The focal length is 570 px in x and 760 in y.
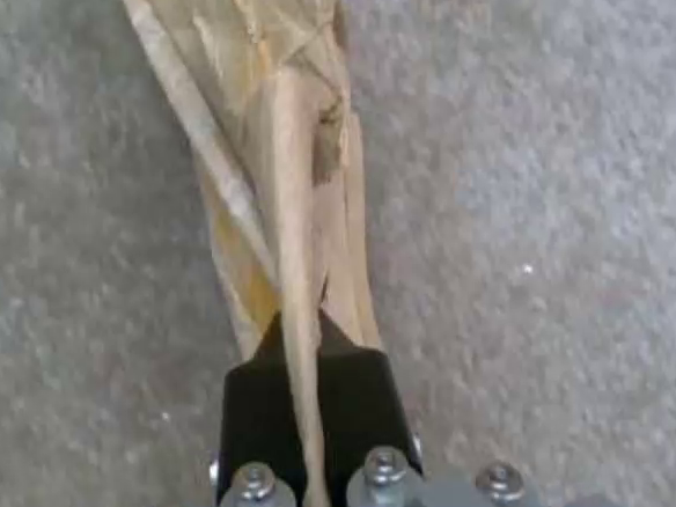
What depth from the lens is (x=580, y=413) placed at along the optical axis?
0.525 feet

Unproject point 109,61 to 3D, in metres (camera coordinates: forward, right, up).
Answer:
(0.156, -0.066, 0.041)

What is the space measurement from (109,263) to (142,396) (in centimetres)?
2.8

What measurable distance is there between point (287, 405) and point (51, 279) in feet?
0.240

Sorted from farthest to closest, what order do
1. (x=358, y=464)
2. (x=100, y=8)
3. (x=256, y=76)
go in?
1. (x=100, y=8)
2. (x=256, y=76)
3. (x=358, y=464)

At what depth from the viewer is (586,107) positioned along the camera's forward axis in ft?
0.628

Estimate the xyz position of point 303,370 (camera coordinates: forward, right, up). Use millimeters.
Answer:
(105, -7, -16)

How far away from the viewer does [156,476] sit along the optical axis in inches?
5.09

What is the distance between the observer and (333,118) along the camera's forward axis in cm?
12.8

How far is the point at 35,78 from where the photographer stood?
14.9 centimetres

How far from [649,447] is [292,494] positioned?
0.119 meters

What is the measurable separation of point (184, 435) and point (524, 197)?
111 millimetres

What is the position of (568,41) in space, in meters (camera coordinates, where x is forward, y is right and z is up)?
(0.198, 0.076, 0.053)

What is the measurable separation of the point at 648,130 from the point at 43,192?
18.5cm

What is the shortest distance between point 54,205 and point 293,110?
0.231ft

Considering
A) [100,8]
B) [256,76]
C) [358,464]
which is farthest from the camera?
[100,8]

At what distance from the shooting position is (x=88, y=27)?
0.517ft

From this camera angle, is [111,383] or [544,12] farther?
[544,12]

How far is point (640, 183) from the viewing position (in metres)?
0.187

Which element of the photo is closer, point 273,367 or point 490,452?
point 273,367

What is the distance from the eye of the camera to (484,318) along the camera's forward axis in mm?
161

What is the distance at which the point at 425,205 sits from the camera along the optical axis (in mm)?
167
